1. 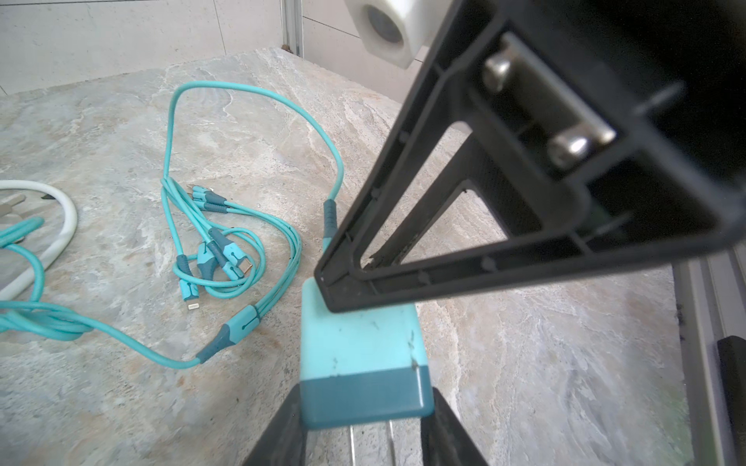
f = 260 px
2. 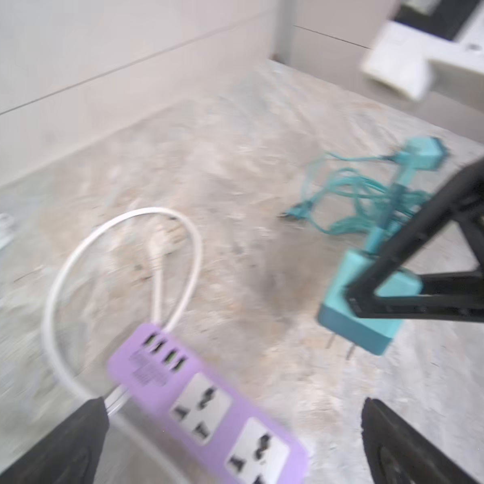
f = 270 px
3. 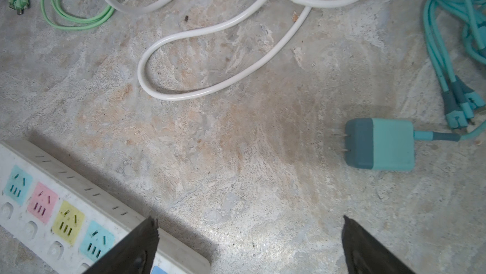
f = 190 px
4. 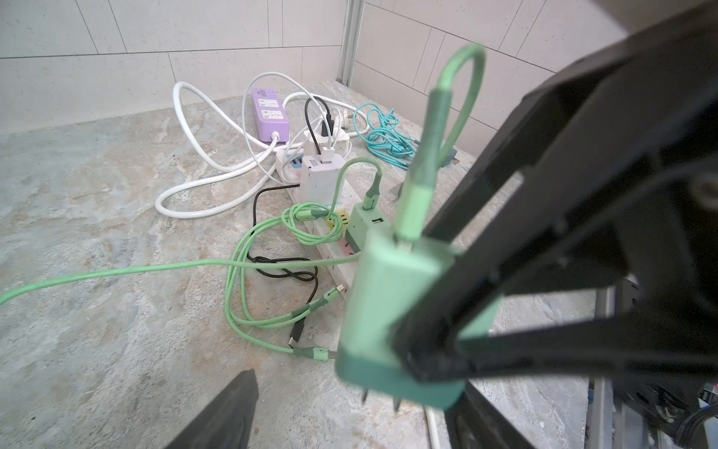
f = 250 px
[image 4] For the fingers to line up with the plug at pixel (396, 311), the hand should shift 15 mm to the right.
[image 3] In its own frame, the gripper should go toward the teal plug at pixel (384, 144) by 116 mm to the right and 3 mm up.
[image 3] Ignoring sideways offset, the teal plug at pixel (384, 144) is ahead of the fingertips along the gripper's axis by 68 mm.
